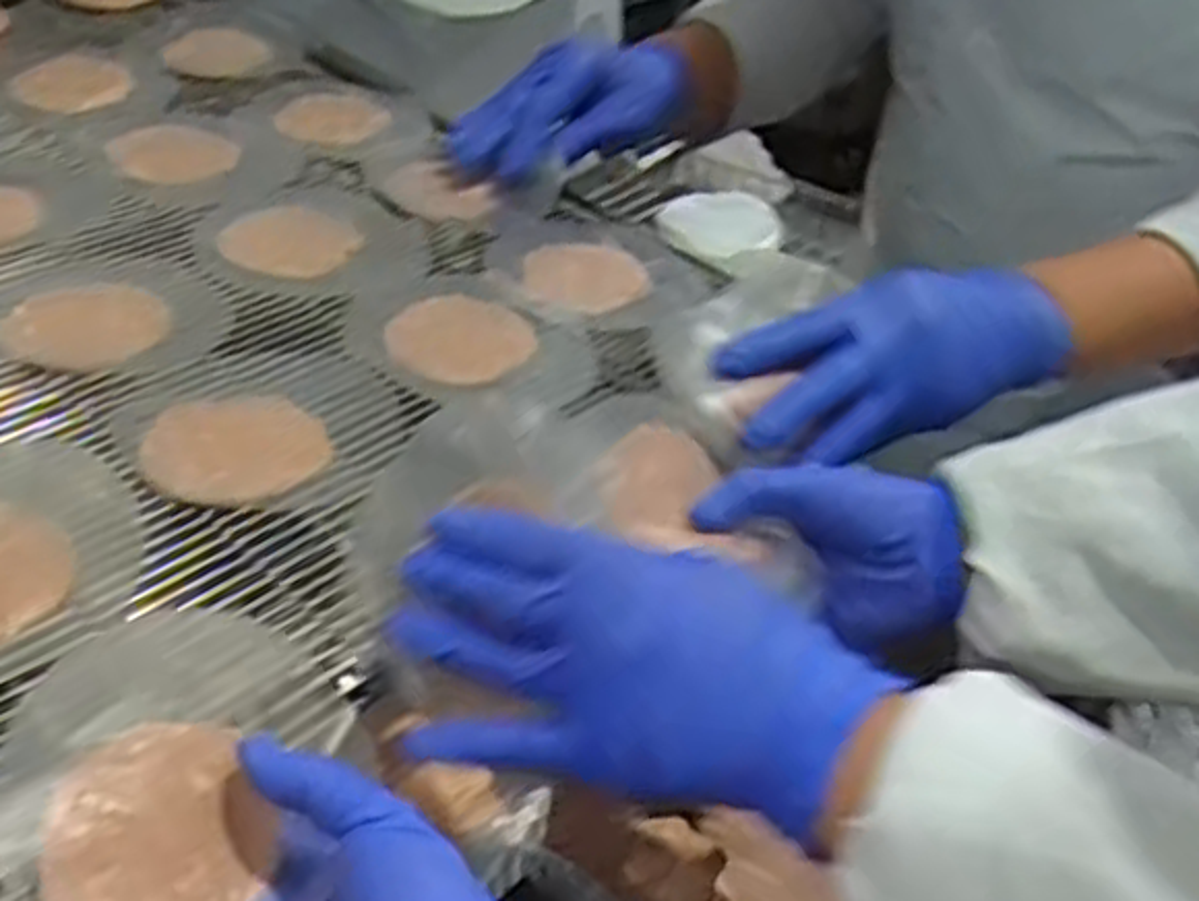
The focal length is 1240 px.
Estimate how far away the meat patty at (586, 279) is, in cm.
67.3
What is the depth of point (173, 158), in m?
0.725
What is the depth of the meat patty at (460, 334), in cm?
61.0
